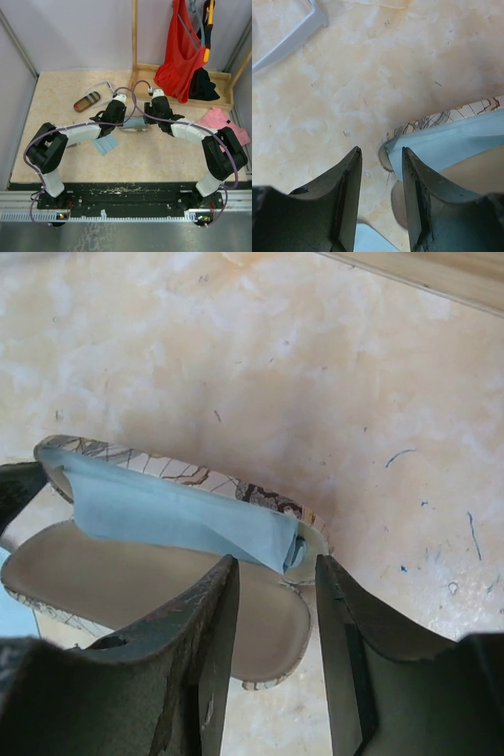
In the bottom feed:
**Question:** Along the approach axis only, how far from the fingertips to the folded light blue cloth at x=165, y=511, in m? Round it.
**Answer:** about 0.06 meters

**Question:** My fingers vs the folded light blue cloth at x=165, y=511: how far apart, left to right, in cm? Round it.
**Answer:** 6 centimeters left

